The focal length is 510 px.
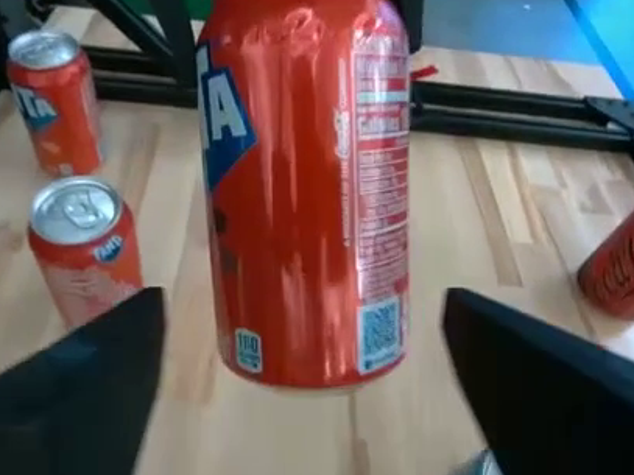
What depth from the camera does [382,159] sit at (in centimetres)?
14.0

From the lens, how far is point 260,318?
148 millimetres

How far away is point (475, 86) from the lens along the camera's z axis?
0.625 meters

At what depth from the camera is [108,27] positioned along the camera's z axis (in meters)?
0.610

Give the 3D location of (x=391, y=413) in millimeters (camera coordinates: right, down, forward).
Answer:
(53, 128, 377)

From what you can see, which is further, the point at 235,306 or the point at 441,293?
the point at 441,293

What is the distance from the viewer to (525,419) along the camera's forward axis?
8.3cm

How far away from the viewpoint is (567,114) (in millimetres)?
635

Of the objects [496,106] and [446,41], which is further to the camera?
[446,41]

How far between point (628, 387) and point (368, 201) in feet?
0.265

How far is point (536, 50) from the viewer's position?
249.4 cm

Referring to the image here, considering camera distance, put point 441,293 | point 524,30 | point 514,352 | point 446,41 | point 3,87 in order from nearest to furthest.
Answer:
point 514,352, point 441,293, point 3,87, point 446,41, point 524,30

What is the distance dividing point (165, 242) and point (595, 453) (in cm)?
40.4

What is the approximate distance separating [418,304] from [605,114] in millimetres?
377

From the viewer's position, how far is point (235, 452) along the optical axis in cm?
34.0

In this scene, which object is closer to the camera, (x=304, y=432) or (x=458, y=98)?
(x=304, y=432)

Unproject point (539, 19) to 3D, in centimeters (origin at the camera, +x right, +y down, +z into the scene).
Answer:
(115.1, -113.5, 271.1)

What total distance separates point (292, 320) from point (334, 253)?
2.3 centimetres

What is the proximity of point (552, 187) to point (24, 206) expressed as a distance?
0.532 meters

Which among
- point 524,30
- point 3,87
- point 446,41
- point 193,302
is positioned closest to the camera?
point 193,302

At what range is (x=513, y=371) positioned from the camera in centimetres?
8.5

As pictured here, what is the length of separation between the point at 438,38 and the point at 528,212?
2.132m

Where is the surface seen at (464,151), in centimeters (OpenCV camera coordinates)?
(16.3, -9.6, 58.0)
